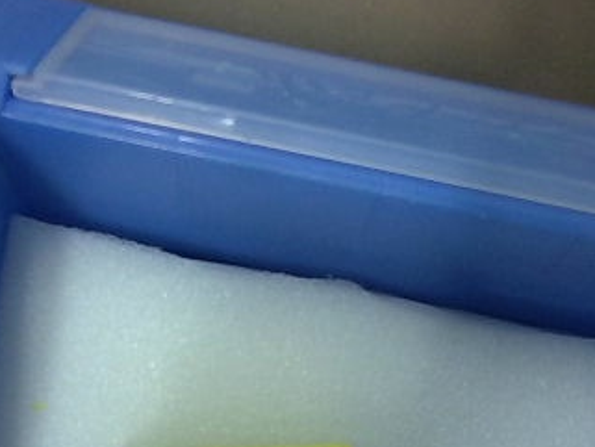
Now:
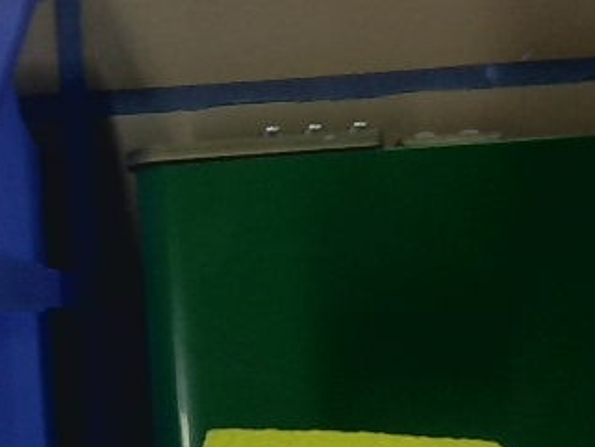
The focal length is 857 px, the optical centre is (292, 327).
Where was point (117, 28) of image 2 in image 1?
out of view
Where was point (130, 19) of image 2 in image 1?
out of view
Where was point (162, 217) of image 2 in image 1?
out of view
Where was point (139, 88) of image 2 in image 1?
out of view
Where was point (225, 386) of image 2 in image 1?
out of view
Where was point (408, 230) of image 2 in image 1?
out of view
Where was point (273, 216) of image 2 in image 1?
out of view
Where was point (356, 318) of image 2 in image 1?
out of view
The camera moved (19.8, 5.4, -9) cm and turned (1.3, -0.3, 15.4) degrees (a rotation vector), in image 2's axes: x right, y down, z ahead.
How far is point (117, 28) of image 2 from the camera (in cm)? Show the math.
In image 1: out of view, so can't triangulate
Depth by eye ≈ 33.3 cm
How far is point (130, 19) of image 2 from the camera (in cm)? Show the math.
In image 1: out of view, so can't triangulate
Depth by eye ≈ 33.3 cm
